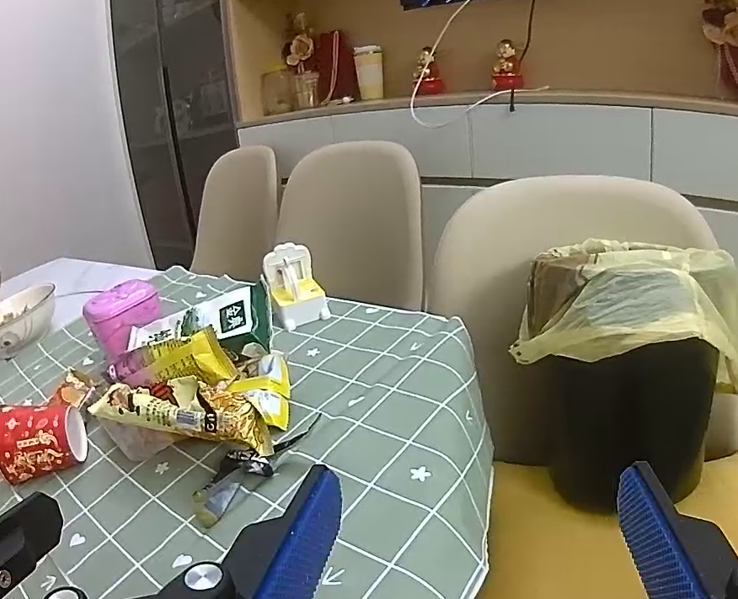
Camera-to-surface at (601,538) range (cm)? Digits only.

47

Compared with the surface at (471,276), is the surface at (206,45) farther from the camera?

yes

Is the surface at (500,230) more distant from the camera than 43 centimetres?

yes

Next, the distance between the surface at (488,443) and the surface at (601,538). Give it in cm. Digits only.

18

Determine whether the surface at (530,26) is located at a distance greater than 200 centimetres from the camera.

no

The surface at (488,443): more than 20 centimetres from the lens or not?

yes

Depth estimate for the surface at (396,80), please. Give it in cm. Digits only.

153

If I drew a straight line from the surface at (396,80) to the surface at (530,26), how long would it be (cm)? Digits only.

46

